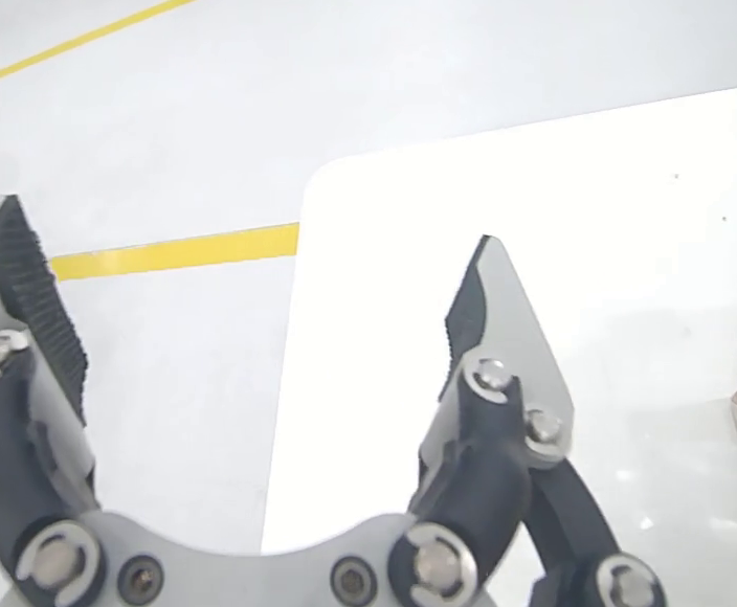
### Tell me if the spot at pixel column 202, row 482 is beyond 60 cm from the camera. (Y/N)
Y

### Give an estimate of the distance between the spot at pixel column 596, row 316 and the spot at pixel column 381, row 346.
18.1 cm

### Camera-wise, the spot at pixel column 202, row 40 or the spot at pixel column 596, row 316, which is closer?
the spot at pixel column 596, row 316

